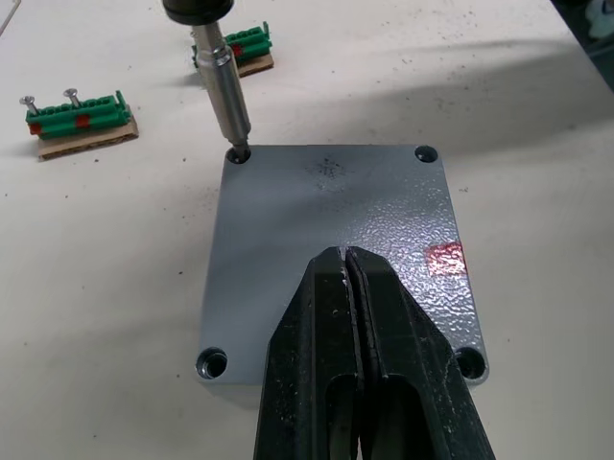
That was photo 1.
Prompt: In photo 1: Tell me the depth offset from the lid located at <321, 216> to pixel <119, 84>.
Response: ~12 cm.

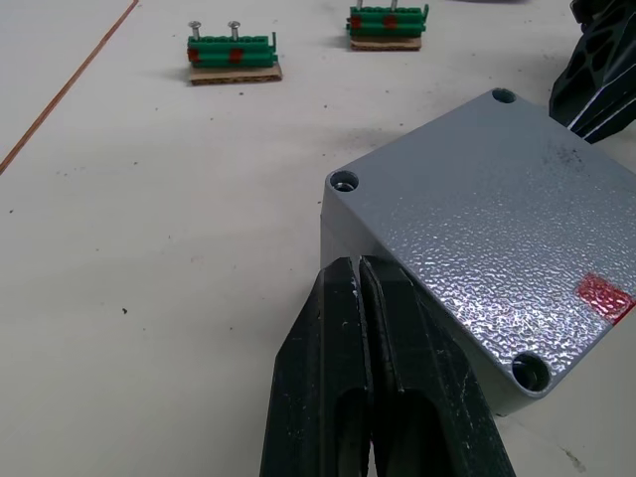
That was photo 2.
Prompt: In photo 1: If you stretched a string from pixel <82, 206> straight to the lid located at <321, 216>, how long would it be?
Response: ~13 cm.

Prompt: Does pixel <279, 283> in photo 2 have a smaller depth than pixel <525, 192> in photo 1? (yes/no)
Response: Yes.

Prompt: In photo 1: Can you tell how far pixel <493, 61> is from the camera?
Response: ~24 cm.

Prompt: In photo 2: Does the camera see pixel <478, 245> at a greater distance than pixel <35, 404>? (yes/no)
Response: No.

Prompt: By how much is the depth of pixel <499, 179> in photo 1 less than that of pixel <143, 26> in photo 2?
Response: 6 cm.

